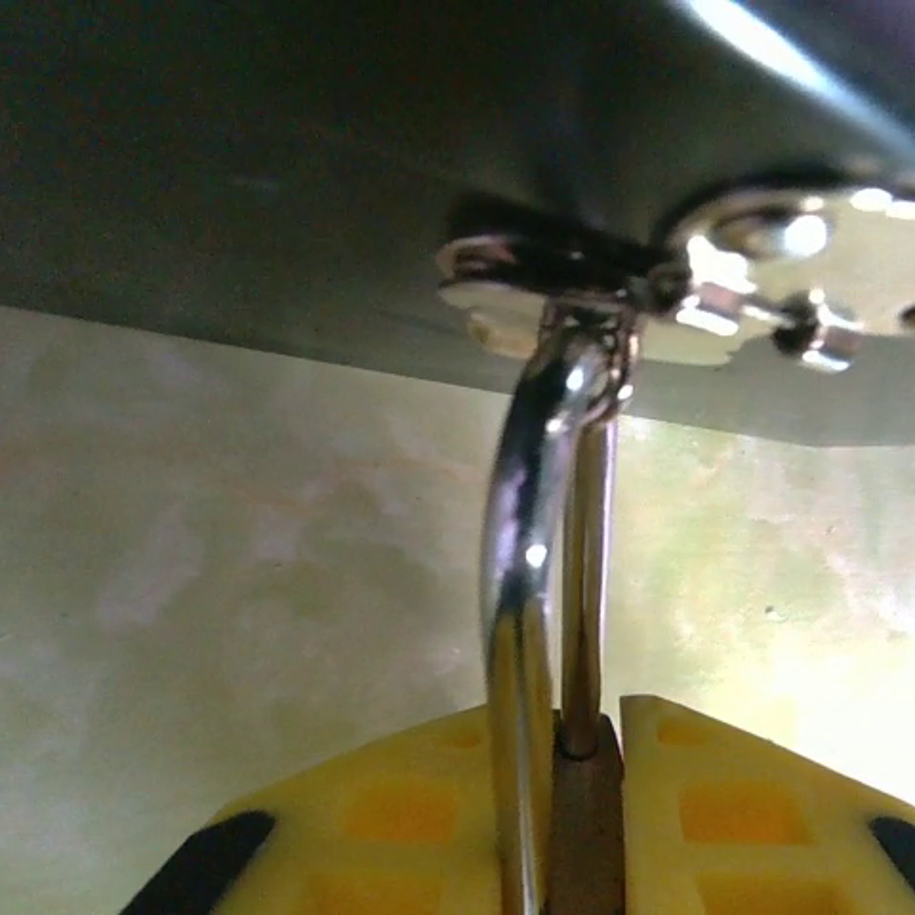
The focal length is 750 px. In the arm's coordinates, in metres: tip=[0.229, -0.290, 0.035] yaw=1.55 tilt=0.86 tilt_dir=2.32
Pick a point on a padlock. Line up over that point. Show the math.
Padlock: at (593, 826)
Going straight down, the gripper lands at: (471, 659)
Error right in the image ≈ -0.014 m (as if seen from straight overhead; perspective puts the point's pixel right of the landing spot)
Error up in the image ≈ -0.005 m
Image right, in the arm's axes = (cos(yaw), sin(yaw)) = (cos(1.55), sin(1.55)) = (0.021, 1.000)
Image up, in the arm's axes = (-sin(yaw), cos(yaw)) = (-1.000, 0.021)
Move = error right · image right + error up · image up = -0.014 · (0.021, 1.000) + (-0.005) · (-1.000, 0.021) = (0.005, -0.014) m
Target = tip + move = (0.229, -0.290) + (0.005, -0.014) = (0.234, -0.304) m
Length of the move = √(0.005² + (-0.014)²) = 0.015 m
Already lined up (within 0.02 m)? 0.015 < 0.02, so yes
